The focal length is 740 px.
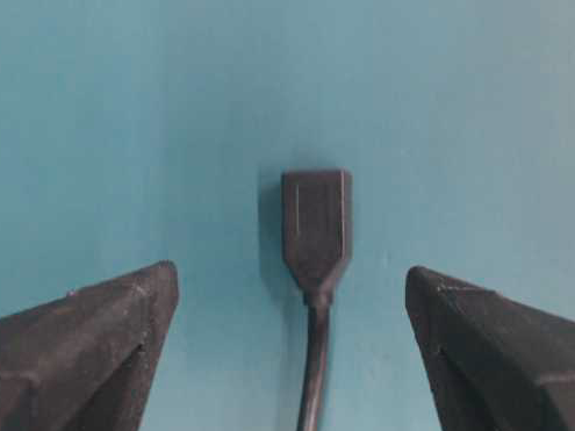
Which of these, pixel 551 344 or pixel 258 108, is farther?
pixel 258 108

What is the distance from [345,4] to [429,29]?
23 mm

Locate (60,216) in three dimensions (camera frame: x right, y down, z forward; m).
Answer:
(-0.061, 0.000, 0.198)

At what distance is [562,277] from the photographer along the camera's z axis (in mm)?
189

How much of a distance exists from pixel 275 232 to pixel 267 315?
0.86 inches

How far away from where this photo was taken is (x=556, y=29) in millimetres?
192

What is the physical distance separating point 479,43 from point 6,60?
126 mm

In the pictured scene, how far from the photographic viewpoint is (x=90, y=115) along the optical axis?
19.8cm

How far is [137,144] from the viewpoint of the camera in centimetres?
19.7

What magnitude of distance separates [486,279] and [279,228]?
55 mm

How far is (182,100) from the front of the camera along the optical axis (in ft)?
0.645

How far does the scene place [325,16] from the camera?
195mm

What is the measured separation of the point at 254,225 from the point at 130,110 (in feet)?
0.149

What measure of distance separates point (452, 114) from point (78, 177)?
0.328ft

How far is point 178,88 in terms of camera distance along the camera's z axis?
0.197 m

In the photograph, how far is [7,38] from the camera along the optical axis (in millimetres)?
200

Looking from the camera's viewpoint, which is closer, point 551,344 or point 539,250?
point 551,344

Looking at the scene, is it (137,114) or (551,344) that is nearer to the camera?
(551,344)

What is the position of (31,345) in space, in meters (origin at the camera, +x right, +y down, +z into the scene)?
(-0.031, 0.016, 0.089)

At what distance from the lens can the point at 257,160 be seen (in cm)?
19.5

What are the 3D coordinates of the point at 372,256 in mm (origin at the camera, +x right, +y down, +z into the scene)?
(22, 11, 193)
